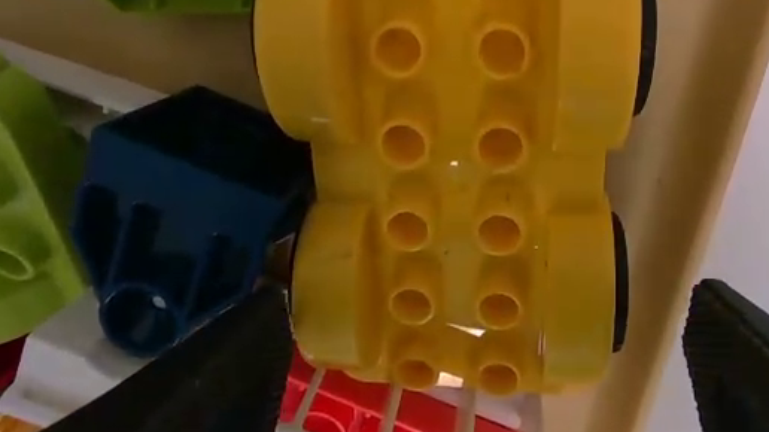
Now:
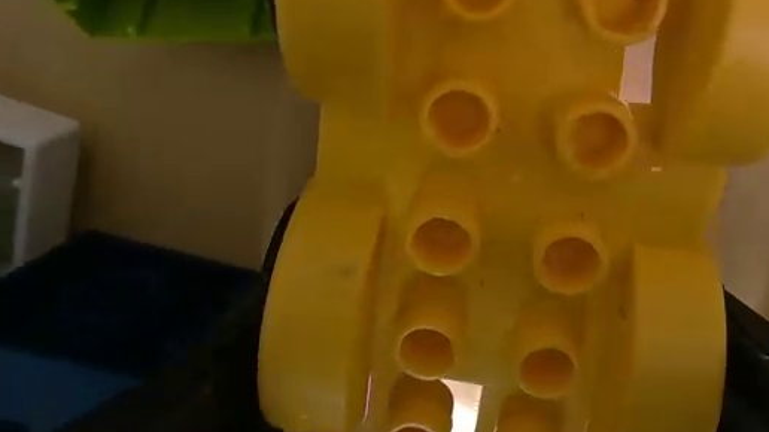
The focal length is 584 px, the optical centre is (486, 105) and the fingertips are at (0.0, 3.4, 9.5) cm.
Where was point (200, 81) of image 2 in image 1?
[209, 45]
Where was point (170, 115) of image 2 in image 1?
[189, 72]
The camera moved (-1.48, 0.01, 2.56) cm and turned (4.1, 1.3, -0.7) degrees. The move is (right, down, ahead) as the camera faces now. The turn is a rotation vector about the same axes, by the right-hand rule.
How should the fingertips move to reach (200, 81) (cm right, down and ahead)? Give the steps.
In image 1: (209, 45)
Lens distortion: small
Corrected for the turn = (209, 45) rotated by (-4.1, -1.3, 0.7) degrees = (195, 83)
Shift in x = 195 − 200 = -5 px, too small to triangulate
Estimated depth ≈ 9.4 cm
Right of the camera = (x − centre x) × depth ÷ focal length = (200 − 486) × 9.4 ÷ 584 = -4.6 cm
Down from the camera = (y − centre y) × depth ÷ focal length = (81 − 105) × 9.4 ÷ 584 = -0.4 cm
From the fingertips = (right, down, depth) − fingertips = (-4.6, -0.4, 9.4) − (0.0, 3.4, 9.5) = (-4.6, -3.8, -0.1) cm
Would the fingertips close on that exact spot? no
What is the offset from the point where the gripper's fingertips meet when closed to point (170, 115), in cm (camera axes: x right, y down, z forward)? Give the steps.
In image 1: (189, 72)
Lens distortion: small
Corrected for the turn = (189, 72) rotated by (-4.1, -1.3, 0.7) degrees = (173, 110)
Shift in y = 110 − 115 = -5 px, too small to triangulate
Estimated depth ≈ 9.6 cm
Right of the camera = (x − centre x) × depth ÷ focal length = (170 − 486) × 9.6 ÷ 584 = -5.2 cm
Down from the camera = (y − centre y) × depth ÷ focal length = (115 − 105) × 9.6 ÷ 584 = 0.2 cm
From the fingertips = (right, down, depth) − fingertips = (-5.2, 0.2, 9.6) − (0.0, 3.4, 9.5) = (-5.2, -3.2, 0.1) cm
Would the fingertips close on that exact spot? no
